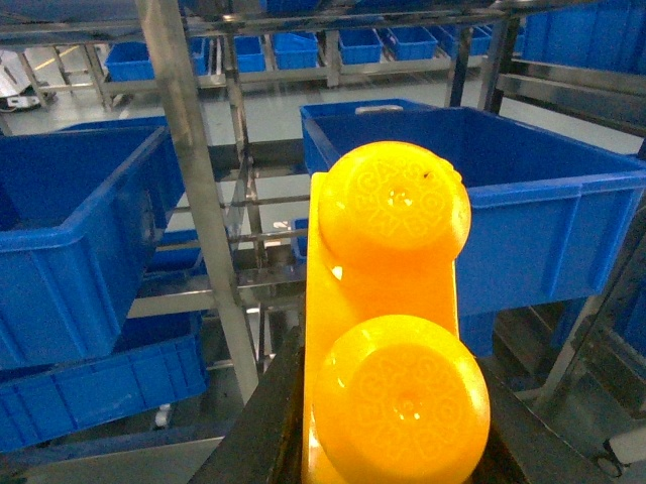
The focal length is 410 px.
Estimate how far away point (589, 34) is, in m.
1.012
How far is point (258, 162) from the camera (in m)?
1.266
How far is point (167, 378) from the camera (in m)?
0.885
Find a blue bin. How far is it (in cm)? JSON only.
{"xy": [155, 368], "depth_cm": 86.6}
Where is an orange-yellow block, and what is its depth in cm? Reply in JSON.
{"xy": [396, 407], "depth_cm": 6.2}
